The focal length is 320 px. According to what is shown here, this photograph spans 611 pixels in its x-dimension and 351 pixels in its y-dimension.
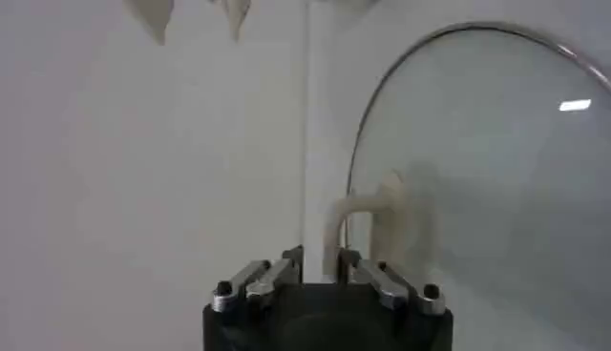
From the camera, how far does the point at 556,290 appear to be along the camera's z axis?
141mm

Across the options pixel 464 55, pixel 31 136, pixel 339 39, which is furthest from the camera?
pixel 31 136

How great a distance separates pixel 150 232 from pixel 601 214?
60.8cm

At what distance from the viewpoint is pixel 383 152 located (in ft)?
0.986

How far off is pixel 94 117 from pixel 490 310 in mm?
596

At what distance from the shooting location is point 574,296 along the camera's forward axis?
13.4 centimetres

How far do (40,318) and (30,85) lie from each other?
409 millimetres

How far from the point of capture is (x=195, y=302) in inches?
24.17

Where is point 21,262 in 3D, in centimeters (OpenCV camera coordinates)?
(-48.9, 15.1, 54.3)

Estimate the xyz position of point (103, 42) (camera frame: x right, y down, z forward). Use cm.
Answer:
(-32.3, -21.6, 50.4)

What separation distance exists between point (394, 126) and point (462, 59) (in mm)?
93

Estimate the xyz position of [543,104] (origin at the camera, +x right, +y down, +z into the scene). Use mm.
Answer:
(110, -33, 143)

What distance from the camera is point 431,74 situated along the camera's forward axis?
22.0 cm

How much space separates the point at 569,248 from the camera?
0.135 metres

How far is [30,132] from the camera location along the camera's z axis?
0.507 metres

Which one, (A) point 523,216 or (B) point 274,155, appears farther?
(B) point 274,155

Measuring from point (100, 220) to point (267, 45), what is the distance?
0.429 metres

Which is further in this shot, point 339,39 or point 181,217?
point 181,217

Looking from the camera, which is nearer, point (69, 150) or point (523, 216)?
point (523, 216)

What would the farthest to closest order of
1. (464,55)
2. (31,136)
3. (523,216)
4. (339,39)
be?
(31,136) > (339,39) > (464,55) > (523,216)

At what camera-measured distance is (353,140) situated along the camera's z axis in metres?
0.372

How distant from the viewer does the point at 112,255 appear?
56.9cm

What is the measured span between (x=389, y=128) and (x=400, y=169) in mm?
42
